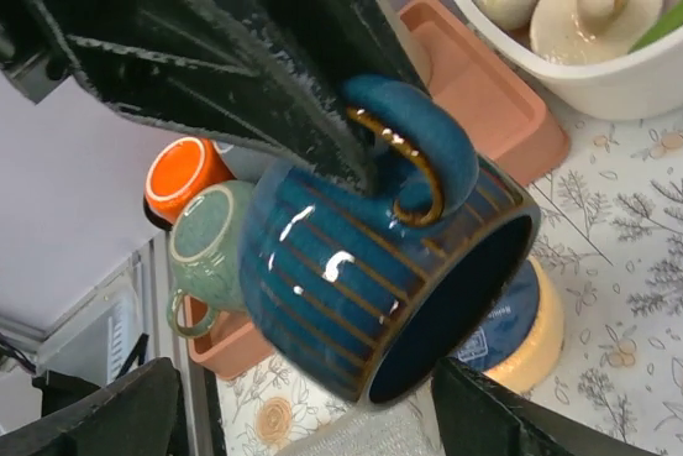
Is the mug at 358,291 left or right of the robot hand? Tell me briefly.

From what I can see, right.

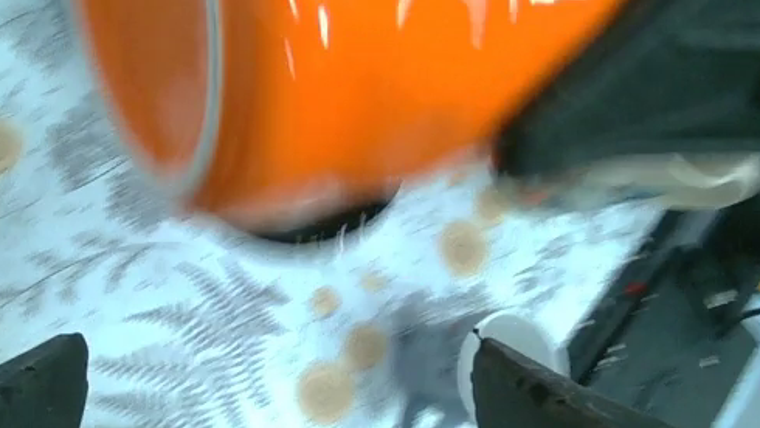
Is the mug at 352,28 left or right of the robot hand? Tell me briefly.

From what I can see, right.

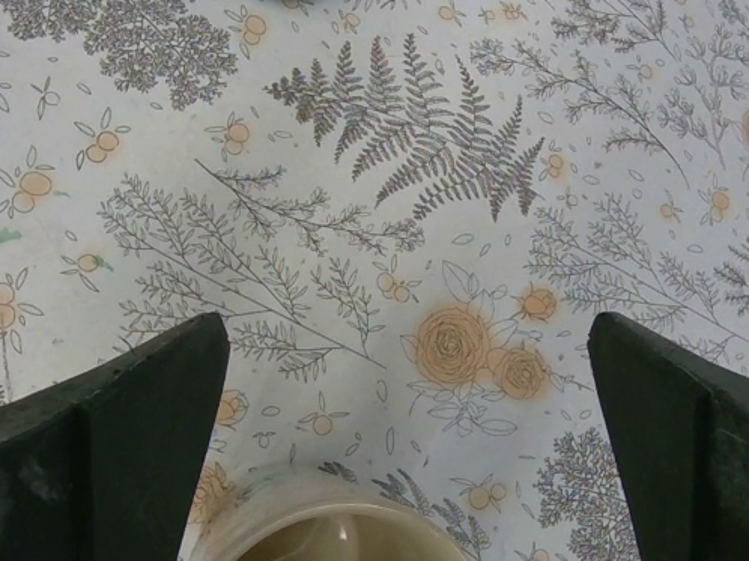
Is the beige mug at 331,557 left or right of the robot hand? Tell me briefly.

From what I can see, left.

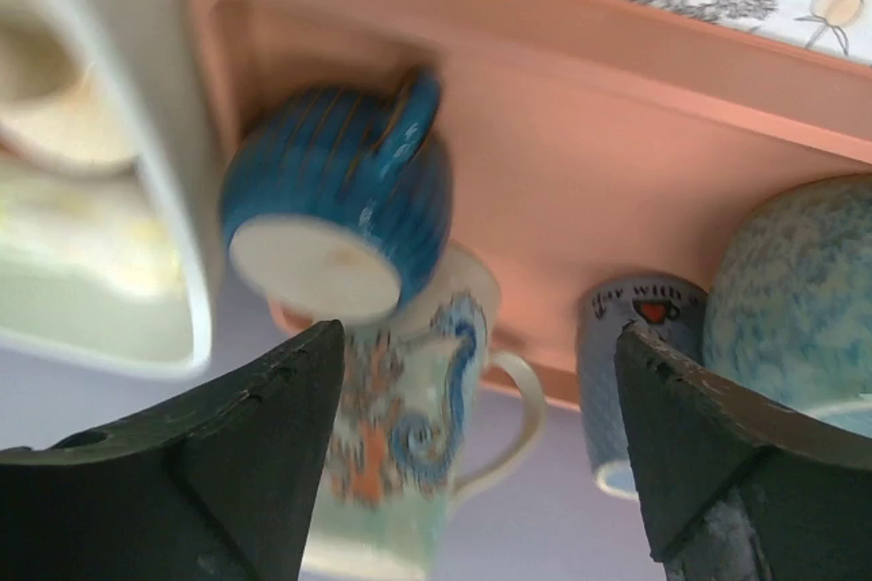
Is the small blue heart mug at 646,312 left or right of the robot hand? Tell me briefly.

From what I can see, right.

